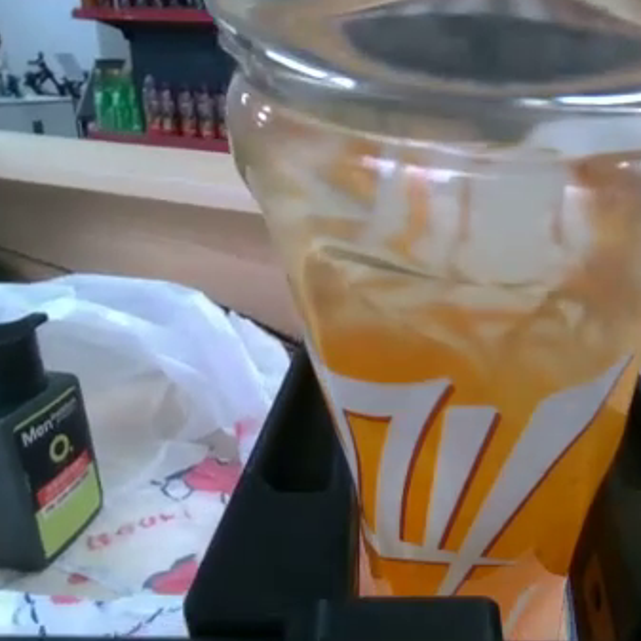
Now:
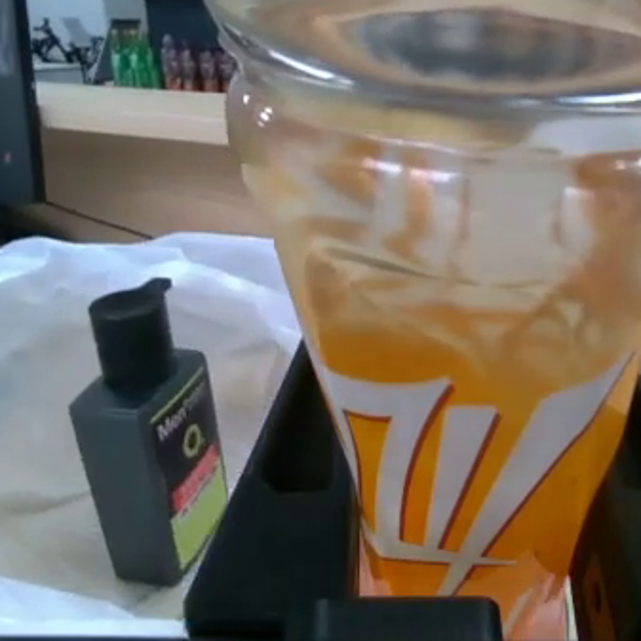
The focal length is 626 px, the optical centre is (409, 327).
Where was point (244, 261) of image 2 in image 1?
[132, 299]
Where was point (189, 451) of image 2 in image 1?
[56, 457]
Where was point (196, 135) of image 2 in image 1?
[114, 187]
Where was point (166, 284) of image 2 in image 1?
[42, 318]
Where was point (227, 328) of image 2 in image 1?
[121, 356]
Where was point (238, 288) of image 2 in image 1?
[124, 322]
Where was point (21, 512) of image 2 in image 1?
out of view
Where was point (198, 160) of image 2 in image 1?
[128, 205]
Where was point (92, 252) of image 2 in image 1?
out of view
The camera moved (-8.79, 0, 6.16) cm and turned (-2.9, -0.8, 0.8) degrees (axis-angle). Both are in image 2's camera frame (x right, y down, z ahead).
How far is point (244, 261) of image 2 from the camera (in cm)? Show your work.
Same point in image 1: (132, 299)
Lens distortion: small
With the camera's turn undone = (132, 299) rotated by (2.9, 0.8, -0.8) degrees = (141, 271)
Disparity in x = 141 - 244 = -103 px
Pixels from centre = 141 - 409 = -268 px
Depth = (focal length · move right - pixels from centre · move ahead) / disparity = (626 · (-8.79) - (-268) · 6.16) / (-103) = (-5502.54 - (-1650.88)) / (-103) = -3851.66 / (-103) = 37.4 cm
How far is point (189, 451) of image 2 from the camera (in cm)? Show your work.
Same point in image 1: (56, 457)
Lens distortion: small
With the camera's turn undone = (56, 457) rotated by (2.9, 0.8, -0.8) degrees = (72, 428)
Disparity in x = 72 - 189 = -117 px
Pixels from centre = 72 - 409 = -337 px
Depth = (focal length · move right - pixels from centre · move ahead) / disparity = (626 · (-8.79) - (-337) · 6.16) / (-117) = (-5502.54 - (-2075.92)) / (-117) = -3426.62 / (-117) = 29.3 cm
